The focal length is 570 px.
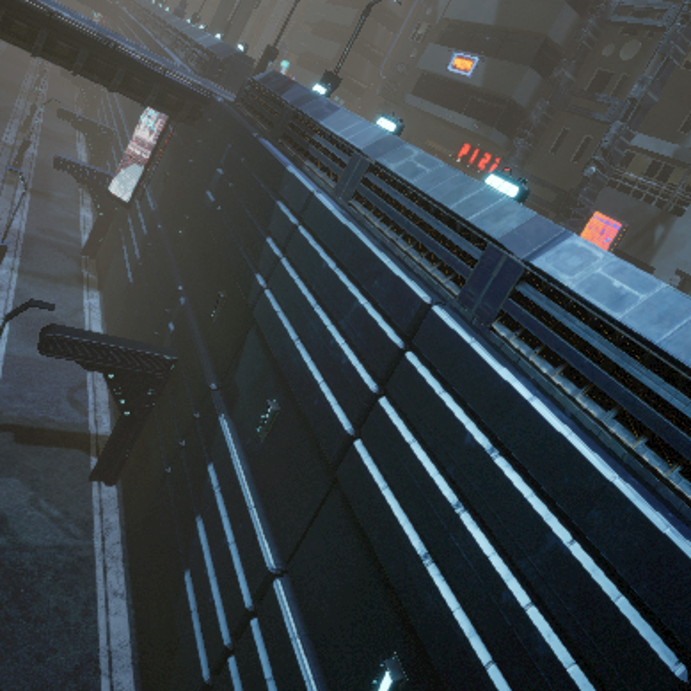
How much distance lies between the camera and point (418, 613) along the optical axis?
8404 millimetres

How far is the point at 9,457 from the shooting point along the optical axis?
1978cm

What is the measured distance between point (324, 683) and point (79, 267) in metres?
28.1

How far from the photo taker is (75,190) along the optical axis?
42.5 metres

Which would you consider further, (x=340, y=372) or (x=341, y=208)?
(x=341, y=208)

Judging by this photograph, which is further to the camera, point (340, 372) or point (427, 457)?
point (340, 372)

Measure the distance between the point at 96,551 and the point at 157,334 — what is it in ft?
23.0

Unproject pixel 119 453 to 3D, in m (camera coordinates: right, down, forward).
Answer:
(-6.91, 3.21, 20.05)

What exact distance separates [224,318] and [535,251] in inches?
417

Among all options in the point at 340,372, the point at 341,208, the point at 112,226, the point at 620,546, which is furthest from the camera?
the point at 112,226

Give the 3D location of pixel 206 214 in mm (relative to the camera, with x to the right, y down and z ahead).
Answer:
(-4724, -4738, 20487)

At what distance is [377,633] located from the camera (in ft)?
30.5

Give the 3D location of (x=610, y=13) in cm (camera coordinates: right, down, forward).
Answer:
(1087, -1368, 2042)

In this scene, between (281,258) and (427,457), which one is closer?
(427,457)

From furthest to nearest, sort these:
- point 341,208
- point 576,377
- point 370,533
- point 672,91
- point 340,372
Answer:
point 672,91
point 341,208
point 340,372
point 370,533
point 576,377

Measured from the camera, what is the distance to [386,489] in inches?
377

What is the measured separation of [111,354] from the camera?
59.0 feet

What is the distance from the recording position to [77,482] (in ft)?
65.9

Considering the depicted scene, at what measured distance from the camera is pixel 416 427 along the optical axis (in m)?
9.21

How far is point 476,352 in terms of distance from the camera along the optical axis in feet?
27.7

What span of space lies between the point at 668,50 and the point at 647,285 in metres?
16.2

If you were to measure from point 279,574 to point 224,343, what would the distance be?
22.9 feet

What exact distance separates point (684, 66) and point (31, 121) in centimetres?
4805
